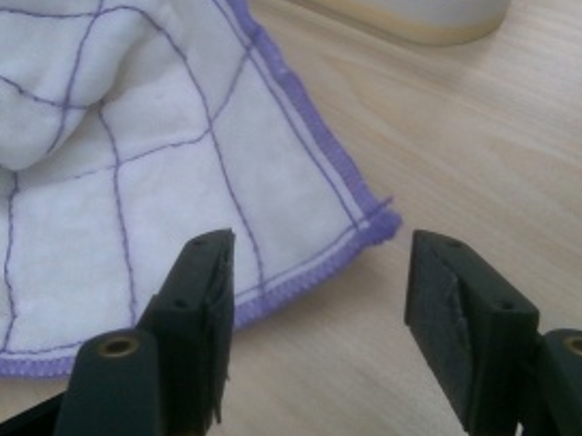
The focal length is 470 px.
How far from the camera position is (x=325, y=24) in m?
0.237

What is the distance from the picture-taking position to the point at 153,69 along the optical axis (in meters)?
0.205

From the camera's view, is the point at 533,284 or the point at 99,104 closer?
the point at 533,284

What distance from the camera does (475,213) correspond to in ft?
0.563

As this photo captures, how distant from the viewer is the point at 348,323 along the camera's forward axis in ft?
0.499

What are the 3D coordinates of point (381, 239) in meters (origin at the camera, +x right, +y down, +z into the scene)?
(0.030, 0.007, 0.159)

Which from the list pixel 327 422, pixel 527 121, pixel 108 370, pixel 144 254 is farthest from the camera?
pixel 527 121

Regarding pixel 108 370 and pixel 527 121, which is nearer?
pixel 108 370

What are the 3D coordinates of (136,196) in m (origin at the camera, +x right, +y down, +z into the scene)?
(-0.061, -0.008, 0.182)

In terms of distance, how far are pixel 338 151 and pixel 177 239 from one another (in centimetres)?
7.0

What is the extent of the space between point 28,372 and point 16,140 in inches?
3.59

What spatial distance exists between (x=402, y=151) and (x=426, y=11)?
6.9cm

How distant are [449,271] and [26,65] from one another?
18.7 centimetres

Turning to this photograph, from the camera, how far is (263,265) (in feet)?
0.529

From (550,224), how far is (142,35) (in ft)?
0.587

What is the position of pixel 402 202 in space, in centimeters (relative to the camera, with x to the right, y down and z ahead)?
(4.2, -0.5, 17.6)

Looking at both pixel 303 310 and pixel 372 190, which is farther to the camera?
pixel 372 190

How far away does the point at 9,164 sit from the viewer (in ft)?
0.603

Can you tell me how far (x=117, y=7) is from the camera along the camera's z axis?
199 mm

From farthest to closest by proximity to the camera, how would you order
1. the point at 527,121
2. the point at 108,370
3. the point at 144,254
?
the point at 527,121
the point at 144,254
the point at 108,370

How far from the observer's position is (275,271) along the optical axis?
159mm

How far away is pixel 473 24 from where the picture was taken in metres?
0.214

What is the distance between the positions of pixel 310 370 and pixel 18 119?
0.487 ft
